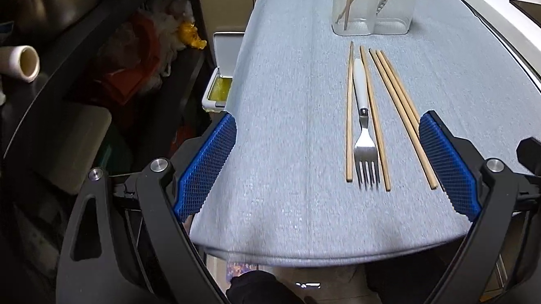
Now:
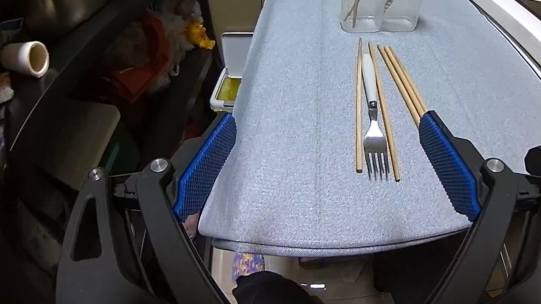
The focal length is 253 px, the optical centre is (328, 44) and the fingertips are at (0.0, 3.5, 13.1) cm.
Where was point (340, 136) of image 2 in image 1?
[330, 145]
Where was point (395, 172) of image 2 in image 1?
[386, 182]
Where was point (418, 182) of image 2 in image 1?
[409, 192]
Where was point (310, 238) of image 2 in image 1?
[300, 248]
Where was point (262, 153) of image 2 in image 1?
[252, 162]
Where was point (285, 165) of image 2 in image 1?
[275, 175]
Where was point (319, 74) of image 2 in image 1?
[309, 80]
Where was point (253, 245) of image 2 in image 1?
[244, 255]
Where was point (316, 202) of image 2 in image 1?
[305, 213]
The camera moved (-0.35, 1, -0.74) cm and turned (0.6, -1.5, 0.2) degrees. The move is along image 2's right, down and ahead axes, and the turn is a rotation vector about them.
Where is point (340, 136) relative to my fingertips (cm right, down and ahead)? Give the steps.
In image 1: (330, 145)
Lens distortion: too large to triangulate
Depth: about 25.8 cm
Right of the camera: about 1.2 cm
Down from the camera: about 9.9 cm
Offset = (right, down, depth) - fingertips = (1.2, 9.9, 25.8) - (0.0, 3.5, 13.1) = (1.2, 6.4, 12.7) cm
Between the fingers? no
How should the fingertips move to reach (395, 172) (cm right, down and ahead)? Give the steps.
In image 1: (386, 182)
Lens distortion: too large to triangulate
Depth: about 21.8 cm
Right of the camera: about 6.5 cm
Down from the camera: about 12.6 cm
Offset = (right, down, depth) - fingertips = (6.5, 12.6, 21.8) - (0.0, 3.5, 13.1) = (6.5, 9.1, 8.7) cm
Between the fingers? no
